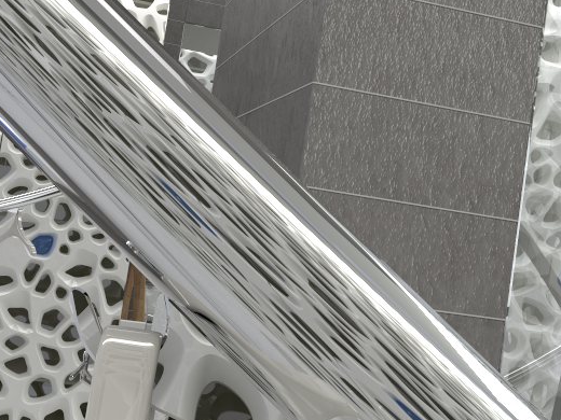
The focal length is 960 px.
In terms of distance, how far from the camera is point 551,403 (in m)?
1.30

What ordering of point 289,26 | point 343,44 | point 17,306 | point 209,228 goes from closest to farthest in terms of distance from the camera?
point 209,228
point 343,44
point 289,26
point 17,306

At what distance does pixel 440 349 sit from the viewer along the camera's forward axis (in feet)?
0.99

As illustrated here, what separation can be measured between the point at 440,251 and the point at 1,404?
4838 mm

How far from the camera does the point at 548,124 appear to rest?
4.26 ft

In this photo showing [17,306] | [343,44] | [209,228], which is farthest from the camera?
[17,306]

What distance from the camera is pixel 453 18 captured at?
1261 mm

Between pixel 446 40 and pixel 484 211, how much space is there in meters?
0.23

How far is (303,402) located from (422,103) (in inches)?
38.8

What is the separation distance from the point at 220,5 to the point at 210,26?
0.29 feet

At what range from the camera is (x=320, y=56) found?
1215mm

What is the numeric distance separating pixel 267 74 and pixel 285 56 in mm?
108

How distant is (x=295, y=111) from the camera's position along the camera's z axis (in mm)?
1280

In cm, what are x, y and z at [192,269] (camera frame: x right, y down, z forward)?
(-3, 2, 30)

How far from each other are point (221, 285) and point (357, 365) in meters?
0.05

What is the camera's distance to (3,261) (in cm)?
560

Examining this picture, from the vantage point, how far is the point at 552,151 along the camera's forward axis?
1300 millimetres

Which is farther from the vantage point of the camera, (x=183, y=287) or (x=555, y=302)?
(x=555, y=302)

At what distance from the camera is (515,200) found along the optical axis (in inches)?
50.5

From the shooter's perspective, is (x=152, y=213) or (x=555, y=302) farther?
(x=555, y=302)

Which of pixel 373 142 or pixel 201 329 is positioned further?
pixel 373 142

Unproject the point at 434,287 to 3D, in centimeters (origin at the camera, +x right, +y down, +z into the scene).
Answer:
(20, 10, 125)

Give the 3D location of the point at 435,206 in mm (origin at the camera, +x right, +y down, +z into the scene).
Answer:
(203, -5, 1255)
